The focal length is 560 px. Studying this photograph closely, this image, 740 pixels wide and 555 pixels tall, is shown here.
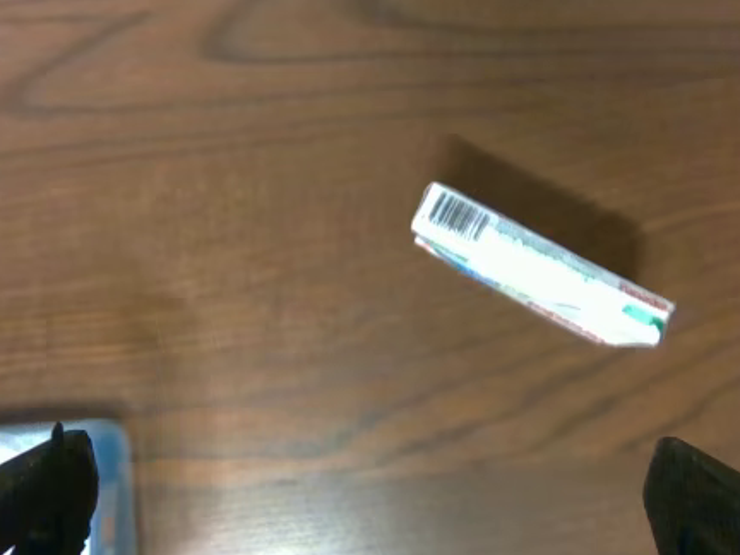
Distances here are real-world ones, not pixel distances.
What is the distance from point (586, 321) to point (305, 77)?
8.05 inches

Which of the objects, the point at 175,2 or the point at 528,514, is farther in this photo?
the point at 175,2

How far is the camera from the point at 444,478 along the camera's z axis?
0.971ft

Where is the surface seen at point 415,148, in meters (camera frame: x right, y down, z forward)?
(0.026, -0.073, 0.312)

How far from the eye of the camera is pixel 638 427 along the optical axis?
0.942ft

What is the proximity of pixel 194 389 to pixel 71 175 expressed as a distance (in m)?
0.150

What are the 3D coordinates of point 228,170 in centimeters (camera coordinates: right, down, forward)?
(-8.2, -6.2, 32.3)

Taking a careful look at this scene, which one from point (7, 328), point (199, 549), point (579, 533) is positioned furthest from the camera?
point (7, 328)

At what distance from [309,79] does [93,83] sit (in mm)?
134

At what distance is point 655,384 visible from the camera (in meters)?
0.288

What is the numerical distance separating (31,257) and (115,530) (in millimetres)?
166

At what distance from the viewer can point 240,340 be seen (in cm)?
31.5

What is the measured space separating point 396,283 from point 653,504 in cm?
21.9

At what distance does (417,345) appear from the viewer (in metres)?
0.303

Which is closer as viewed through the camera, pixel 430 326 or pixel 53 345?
pixel 430 326

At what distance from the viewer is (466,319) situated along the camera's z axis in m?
0.301

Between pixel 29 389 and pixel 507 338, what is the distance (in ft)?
0.913

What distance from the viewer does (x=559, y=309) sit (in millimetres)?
254

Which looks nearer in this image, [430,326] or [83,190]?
[430,326]

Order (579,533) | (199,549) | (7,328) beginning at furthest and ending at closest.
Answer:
1. (7,328)
2. (199,549)
3. (579,533)

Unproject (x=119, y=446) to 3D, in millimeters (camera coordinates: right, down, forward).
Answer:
(-144, 97, 318)

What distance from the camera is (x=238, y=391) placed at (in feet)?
1.025

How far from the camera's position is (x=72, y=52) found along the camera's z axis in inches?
13.36
